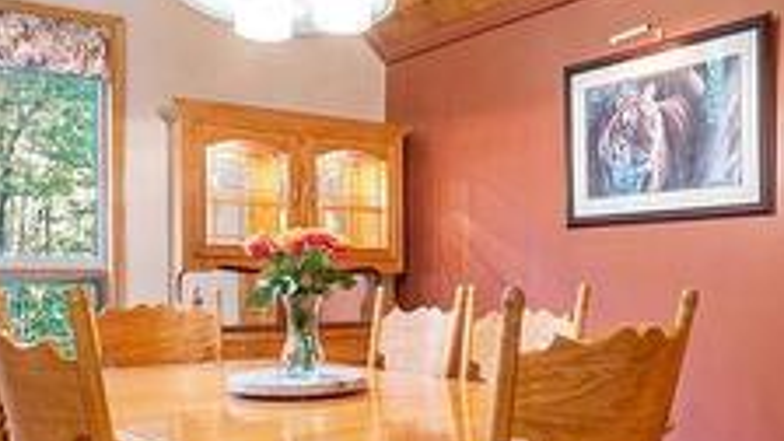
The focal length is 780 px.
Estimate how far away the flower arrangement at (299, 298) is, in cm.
199.3
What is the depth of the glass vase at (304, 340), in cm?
214.5
